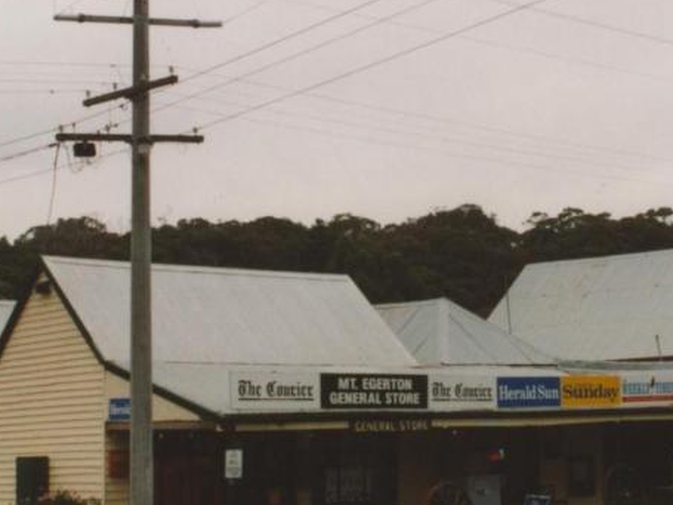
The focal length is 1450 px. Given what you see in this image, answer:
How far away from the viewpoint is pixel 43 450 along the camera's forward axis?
28.9 m

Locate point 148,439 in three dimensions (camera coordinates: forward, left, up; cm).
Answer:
(2359, 297, -296)

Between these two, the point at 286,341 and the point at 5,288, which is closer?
the point at 286,341

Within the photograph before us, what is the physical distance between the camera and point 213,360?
1163 inches

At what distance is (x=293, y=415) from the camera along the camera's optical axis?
81.1ft

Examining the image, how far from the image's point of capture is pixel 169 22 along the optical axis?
24.3 m

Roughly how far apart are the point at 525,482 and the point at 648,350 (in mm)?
20222

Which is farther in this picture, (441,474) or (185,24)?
(441,474)

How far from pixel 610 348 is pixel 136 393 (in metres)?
32.2

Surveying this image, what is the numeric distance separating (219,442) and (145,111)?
7.16m

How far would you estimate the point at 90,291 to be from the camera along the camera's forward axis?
2920 centimetres

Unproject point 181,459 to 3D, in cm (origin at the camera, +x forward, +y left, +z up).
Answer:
(2756, 287, -384)

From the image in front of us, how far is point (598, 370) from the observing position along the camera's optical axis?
35.2 metres

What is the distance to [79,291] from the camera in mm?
28944

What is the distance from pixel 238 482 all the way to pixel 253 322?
183 inches

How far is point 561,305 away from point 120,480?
33.5 metres

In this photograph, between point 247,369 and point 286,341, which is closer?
point 247,369

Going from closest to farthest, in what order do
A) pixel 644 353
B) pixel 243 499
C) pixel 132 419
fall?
pixel 132 419 → pixel 243 499 → pixel 644 353

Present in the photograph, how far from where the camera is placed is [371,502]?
29.7 metres

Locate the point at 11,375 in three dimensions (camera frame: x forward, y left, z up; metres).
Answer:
(30.31, 6.61, -2.48)

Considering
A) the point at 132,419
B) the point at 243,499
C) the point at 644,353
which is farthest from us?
the point at 644,353

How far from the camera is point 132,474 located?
23.6 m

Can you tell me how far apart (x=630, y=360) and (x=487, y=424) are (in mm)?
25450
